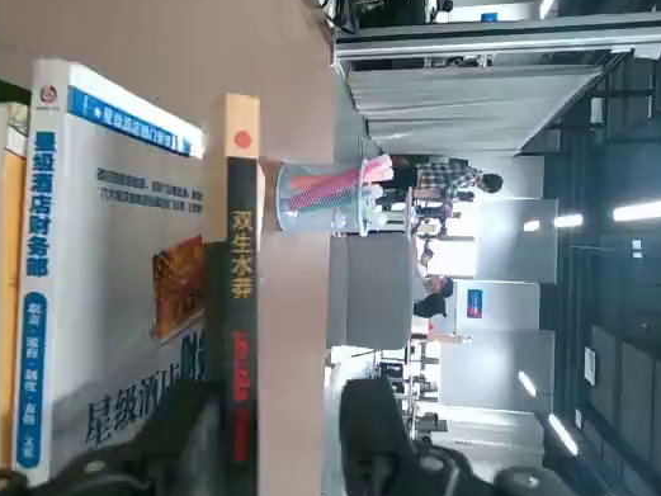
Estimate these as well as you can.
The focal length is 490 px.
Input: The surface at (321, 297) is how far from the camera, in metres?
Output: 0.799 m
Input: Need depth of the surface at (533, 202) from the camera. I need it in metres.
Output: 5.984 m
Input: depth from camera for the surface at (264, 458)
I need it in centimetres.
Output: 53.2 cm
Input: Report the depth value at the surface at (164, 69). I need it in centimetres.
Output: 30.8 cm
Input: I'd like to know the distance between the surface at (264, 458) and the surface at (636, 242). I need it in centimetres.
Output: 520.3 cm
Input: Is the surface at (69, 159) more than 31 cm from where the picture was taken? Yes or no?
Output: No
